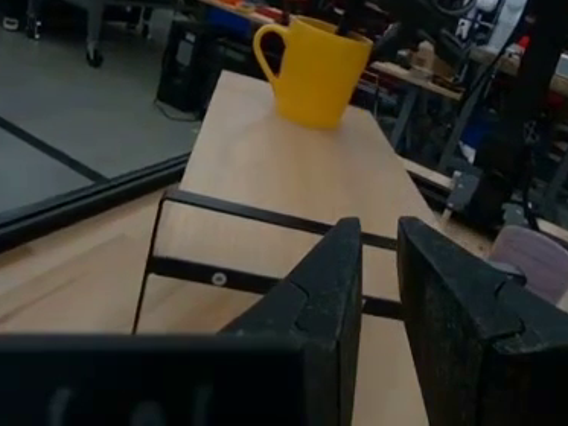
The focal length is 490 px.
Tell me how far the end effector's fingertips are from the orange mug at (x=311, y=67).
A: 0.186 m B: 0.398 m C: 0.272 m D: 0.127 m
B
